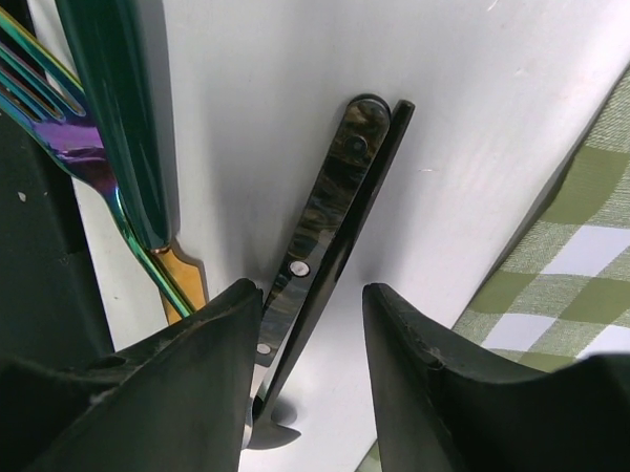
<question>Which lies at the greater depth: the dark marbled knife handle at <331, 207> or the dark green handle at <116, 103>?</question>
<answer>The dark marbled knife handle is farther.</answer>
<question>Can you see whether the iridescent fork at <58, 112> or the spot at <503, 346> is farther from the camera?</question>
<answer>The spot at <503, 346> is further.</answer>
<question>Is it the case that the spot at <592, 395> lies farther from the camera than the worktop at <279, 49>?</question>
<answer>No.</answer>
